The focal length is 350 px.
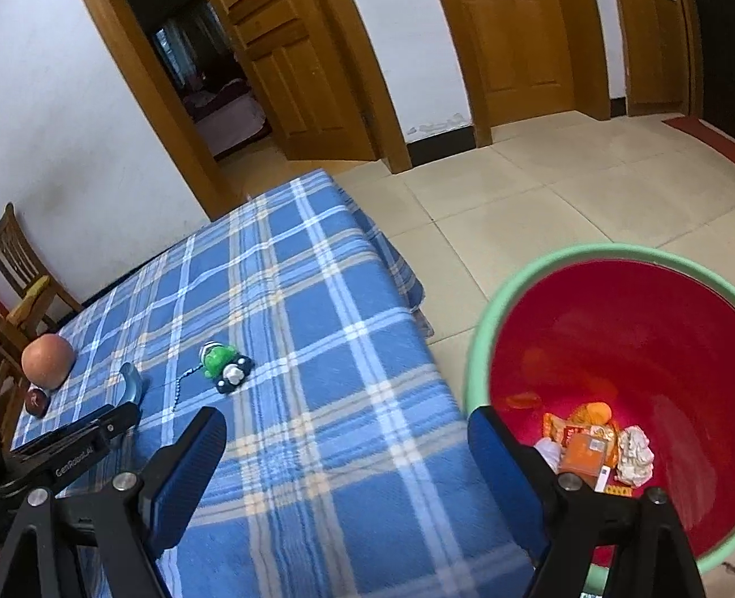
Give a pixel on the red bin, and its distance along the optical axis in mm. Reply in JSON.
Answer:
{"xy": [633, 371], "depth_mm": 280}

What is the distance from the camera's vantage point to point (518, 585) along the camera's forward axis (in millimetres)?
95

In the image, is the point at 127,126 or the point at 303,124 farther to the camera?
the point at 303,124

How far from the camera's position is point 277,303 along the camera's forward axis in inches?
10.17

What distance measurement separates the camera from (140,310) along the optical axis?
1.095ft

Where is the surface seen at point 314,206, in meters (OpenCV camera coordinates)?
(-0.054, -0.096, 0.348)

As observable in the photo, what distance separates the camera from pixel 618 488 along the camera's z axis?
267 millimetres

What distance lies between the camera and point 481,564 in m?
0.108

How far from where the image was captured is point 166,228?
1489 millimetres

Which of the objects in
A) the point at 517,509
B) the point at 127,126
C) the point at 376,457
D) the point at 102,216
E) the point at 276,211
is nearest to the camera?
the point at 517,509

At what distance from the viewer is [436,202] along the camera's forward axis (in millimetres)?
1322

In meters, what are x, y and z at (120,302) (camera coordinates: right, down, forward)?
(-0.320, 0.000, 0.371)

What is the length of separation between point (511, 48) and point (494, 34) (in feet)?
0.419

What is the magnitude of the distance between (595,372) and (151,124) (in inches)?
65.16

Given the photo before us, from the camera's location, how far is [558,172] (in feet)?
4.094

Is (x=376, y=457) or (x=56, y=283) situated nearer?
(x=376, y=457)

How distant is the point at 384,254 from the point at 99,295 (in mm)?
1908

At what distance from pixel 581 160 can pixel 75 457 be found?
1763 millimetres
